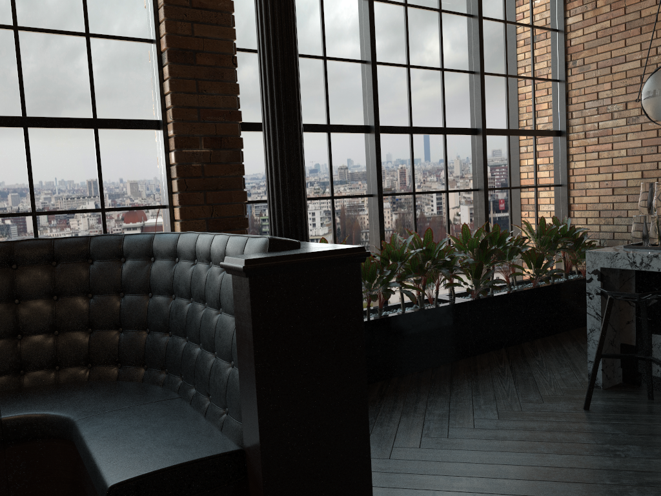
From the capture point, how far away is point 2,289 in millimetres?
2802

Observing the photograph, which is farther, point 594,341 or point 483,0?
point 483,0

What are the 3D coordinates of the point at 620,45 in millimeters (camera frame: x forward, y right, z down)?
(5353, 2713, -1892)

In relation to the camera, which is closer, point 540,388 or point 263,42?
point 263,42

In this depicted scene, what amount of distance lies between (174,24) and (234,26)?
41 cm

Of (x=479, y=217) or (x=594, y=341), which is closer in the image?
(x=594, y=341)

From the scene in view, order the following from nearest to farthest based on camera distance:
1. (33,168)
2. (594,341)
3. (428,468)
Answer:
(428,468) < (33,168) < (594,341)

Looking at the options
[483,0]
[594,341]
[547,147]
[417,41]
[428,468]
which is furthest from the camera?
[547,147]

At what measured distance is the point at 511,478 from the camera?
2626 mm

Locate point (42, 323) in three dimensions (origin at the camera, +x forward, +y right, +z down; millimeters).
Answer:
(2837, -1425, 373)

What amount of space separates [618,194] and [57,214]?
16.1ft

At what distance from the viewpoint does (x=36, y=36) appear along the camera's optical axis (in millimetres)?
3372

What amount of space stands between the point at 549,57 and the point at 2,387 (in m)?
5.54

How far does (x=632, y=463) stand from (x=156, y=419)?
219 cm

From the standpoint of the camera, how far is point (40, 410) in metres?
2.41

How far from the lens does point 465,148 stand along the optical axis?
5254mm

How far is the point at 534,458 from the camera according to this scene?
111 inches

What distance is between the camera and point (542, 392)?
146 inches

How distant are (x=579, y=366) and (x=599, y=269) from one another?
931 mm

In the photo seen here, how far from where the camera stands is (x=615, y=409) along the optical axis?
3.36 m

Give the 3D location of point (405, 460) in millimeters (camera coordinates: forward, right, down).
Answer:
(2870, 377, 1063)

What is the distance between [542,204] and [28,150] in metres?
4.67

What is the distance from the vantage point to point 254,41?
13.5ft
